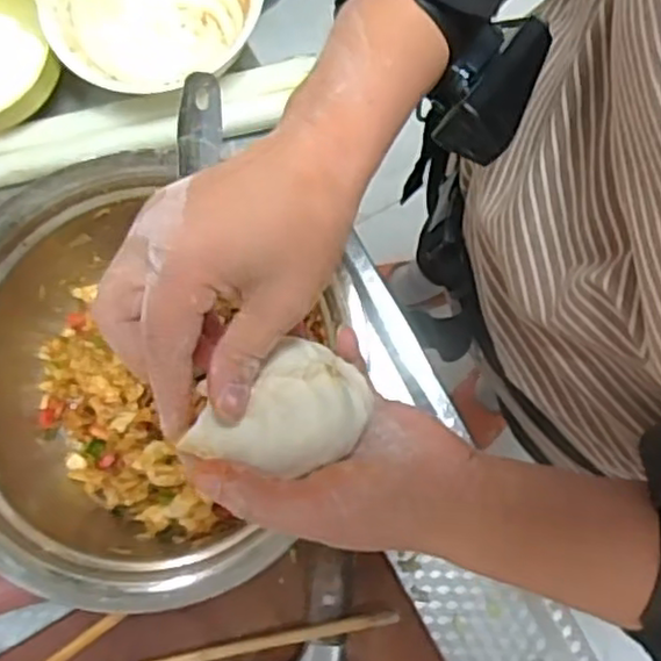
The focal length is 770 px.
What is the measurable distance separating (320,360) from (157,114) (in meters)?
0.307

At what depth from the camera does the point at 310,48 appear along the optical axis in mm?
1512

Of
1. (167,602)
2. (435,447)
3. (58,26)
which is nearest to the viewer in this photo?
(435,447)

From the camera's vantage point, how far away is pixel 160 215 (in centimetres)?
28.4

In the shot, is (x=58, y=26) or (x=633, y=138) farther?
(x=58, y=26)

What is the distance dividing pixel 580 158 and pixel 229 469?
196mm

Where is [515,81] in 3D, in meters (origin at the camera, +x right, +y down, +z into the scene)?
(0.083, -0.112, 0.337)

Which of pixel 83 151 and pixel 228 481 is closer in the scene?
pixel 228 481

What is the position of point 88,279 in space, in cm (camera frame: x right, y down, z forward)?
(-16.6, -3.6, 54.1)

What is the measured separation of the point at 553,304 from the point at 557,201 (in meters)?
0.047

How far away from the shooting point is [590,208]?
32.7cm

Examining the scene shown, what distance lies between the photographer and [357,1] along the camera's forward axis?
1.003 feet

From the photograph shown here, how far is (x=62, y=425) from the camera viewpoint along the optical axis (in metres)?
0.532

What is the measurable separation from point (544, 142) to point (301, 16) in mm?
1290

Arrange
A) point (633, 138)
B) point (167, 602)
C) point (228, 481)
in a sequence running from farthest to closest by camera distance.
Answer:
point (167, 602)
point (228, 481)
point (633, 138)

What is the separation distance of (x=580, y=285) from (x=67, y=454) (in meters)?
0.361

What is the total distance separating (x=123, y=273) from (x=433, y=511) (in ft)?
0.505

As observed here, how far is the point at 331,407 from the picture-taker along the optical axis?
1.057 feet

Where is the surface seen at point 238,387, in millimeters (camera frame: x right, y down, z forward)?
(-36, 22, 306)

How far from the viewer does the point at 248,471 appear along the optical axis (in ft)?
1.013

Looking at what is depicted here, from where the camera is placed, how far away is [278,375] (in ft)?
1.038

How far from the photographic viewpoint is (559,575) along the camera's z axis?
1.064ft

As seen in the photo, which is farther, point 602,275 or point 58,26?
point 58,26
